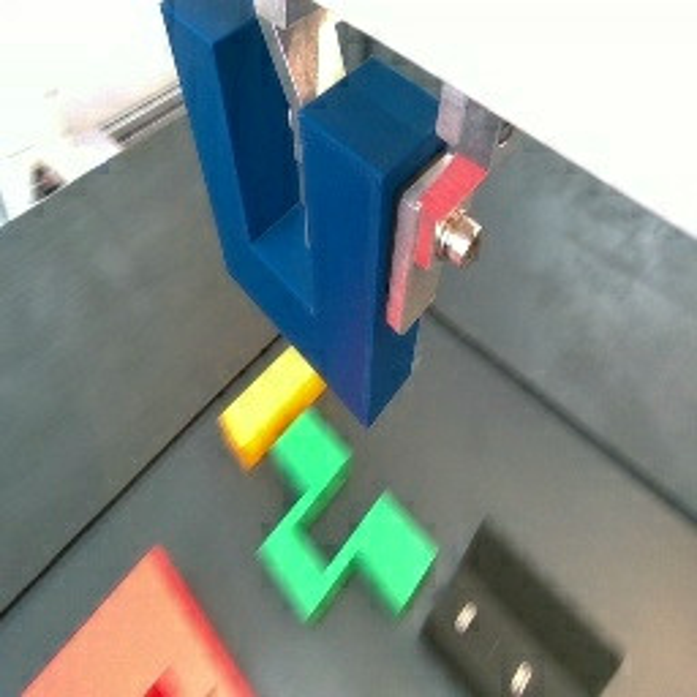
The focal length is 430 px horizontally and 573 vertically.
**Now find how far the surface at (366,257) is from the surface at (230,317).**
36.6cm.

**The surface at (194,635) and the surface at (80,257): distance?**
27.5cm.

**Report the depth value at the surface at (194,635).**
30.6cm.

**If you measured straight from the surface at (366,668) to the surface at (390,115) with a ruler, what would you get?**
32.7cm.

